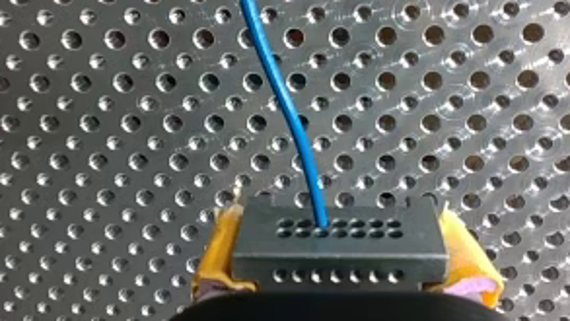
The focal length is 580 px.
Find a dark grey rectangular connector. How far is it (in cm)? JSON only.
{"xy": [378, 251], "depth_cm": 11.3}
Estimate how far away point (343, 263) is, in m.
0.112
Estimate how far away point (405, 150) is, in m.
0.271
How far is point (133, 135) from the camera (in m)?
0.279
